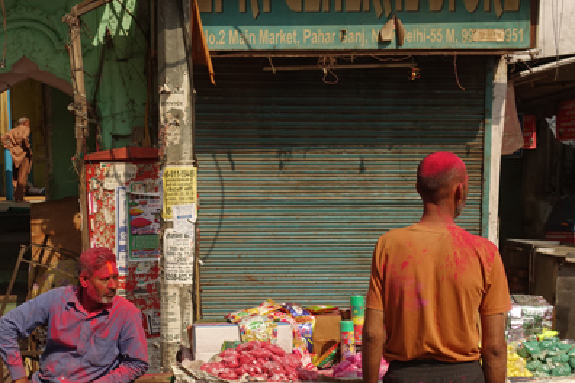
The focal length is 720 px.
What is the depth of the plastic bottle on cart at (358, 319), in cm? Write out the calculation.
Endpoints: (358, 295), (358, 350)
Physical size ≈ 34.8 cm
Size in the image = 350 − 295 = 55 px
Distance from the camera = focal length × physical size / size in the image = 720 × 34.8 / 55 = 455.6 cm
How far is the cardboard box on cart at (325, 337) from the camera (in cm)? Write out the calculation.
Endpoints: (324, 313), (321, 356)
Physical size ≈ 28.0 cm
Size in the image = √((324 − 321)² + (356 − 313)²) = 43 px
Distance from the camera = focal length × physical size / size in the image = 720 × 28.0 / 43 = 468.8 cm
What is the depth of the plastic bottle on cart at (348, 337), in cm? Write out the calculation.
Endpoints: (346, 319), (347, 359)
Physical size ≈ 22.9 cm
Size in the image = √((347 − 346)² + (359 − 319)²) = 40 px
Distance from the camera = focal length × physical size / size in the image = 720 × 22.9 / 40 = 412.2 cm
